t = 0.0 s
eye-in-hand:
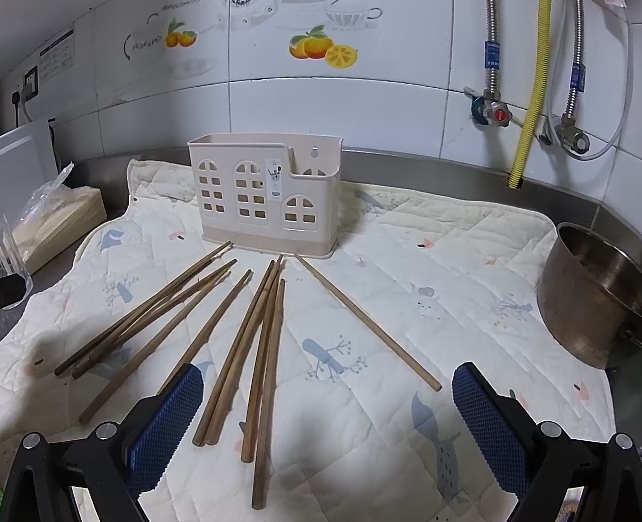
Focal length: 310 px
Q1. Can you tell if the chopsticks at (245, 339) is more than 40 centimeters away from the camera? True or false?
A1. False.

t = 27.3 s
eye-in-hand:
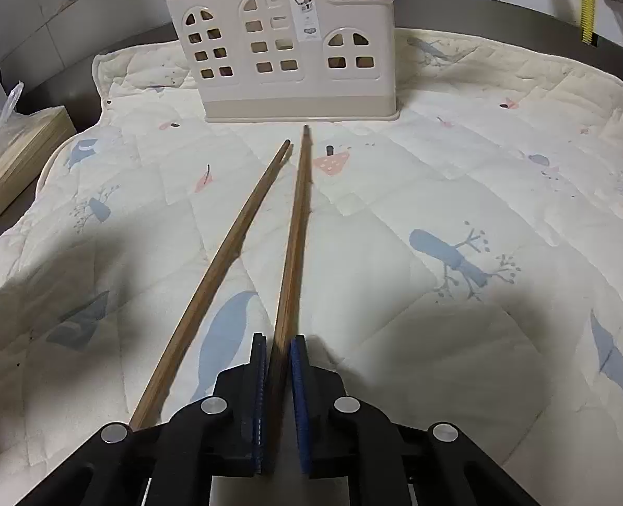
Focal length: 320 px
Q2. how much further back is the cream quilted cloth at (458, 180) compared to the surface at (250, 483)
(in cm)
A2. 10.0 centimeters.

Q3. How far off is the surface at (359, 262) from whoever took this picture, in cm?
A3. 15.5 centimeters.

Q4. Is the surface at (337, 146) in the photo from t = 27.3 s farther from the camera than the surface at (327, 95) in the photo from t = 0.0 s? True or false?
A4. False.

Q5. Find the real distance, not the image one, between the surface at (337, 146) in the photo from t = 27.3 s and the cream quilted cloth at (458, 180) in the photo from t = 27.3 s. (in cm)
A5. 9.2 centimeters.

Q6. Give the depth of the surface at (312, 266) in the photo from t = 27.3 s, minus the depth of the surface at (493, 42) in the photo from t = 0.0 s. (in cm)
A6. -12.4 centimeters.

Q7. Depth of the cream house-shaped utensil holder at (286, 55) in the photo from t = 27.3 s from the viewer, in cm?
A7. 22.6 centimeters.

